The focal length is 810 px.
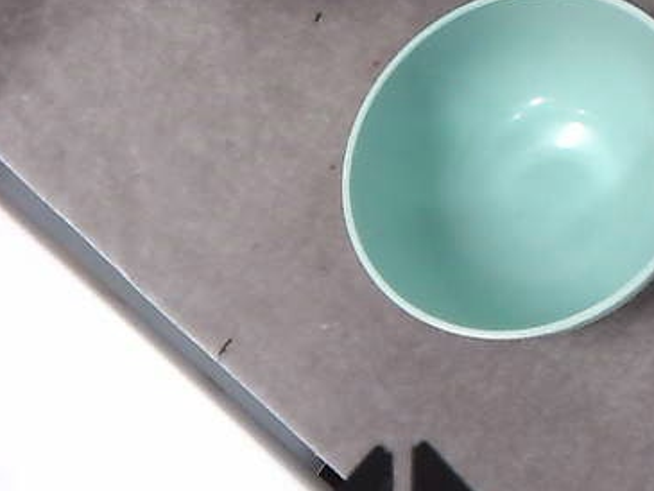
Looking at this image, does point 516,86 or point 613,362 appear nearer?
point 613,362

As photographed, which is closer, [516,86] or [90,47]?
[516,86]

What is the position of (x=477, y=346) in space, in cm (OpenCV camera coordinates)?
(5.7, 3.8, 30.0)

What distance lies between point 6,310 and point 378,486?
13.91 inches

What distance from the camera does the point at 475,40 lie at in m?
0.28

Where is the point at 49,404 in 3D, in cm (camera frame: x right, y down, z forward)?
(-12.8, 7.4, 38.5)

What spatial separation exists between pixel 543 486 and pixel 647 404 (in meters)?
0.05

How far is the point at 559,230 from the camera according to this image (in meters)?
0.29

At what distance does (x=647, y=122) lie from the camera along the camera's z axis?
0.878 ft

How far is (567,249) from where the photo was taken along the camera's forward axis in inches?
11.37

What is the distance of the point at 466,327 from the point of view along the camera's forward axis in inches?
9.87

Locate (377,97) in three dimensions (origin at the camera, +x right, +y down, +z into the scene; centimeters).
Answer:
(1.8, -5.1, 28.3)

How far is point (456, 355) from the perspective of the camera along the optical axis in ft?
0.99

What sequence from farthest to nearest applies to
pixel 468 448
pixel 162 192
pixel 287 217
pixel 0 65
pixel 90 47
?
pixel 0 65 → pixel 90 47 → pixel 162 192 → pixel 287 217 → pixel 468 448

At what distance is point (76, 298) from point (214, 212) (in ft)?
0.27

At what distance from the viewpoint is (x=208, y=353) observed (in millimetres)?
353

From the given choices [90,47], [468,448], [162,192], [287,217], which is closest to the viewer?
[468,448]

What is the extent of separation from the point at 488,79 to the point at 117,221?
197mm

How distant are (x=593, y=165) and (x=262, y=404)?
16.2cm

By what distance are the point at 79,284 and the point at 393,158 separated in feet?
0.60

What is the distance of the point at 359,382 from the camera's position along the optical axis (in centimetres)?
31.7

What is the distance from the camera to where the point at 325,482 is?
313 mm

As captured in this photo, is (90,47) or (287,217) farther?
(90,47)
